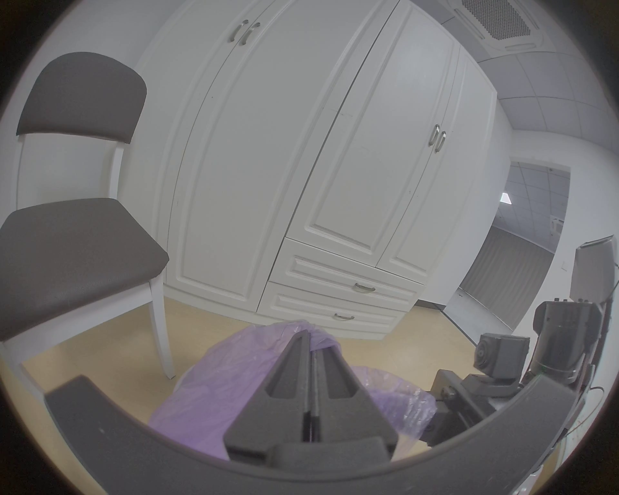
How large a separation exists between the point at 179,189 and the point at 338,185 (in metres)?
0.520

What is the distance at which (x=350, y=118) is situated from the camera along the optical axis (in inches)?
17.21

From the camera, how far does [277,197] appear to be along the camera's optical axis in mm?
503

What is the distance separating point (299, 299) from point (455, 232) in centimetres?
84.9

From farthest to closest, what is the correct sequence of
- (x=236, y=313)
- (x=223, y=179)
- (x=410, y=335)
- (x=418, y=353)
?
(x=410, y=335), (x=418, y=353), (x=236, y=313), (x=223, y=179)

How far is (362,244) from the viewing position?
2.039ft

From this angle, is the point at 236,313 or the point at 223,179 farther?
the point at 236,313

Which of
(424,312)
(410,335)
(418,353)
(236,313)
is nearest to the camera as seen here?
(236,313)

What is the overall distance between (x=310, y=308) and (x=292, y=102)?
0.762m

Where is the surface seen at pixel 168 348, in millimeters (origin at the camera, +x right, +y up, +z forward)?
(-348, -249, 295)

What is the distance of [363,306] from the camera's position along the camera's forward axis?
750mm

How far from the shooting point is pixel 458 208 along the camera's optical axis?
2.093ft

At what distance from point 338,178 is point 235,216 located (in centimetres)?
35.5

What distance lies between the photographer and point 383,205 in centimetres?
57.3

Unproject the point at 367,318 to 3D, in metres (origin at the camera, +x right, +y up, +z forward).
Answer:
(0.304, -0.368, 0.799)

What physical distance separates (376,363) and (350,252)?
2.093 ft

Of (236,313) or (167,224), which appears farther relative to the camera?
(236,313)

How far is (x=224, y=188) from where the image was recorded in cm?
46.4

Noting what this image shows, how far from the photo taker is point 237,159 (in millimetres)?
438

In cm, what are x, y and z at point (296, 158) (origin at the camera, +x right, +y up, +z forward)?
(-3.8, 27.2, 46.5)

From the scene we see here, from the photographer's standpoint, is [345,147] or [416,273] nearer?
[345,147]

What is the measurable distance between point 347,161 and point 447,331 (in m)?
2.012

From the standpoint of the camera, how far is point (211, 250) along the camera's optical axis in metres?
0.532
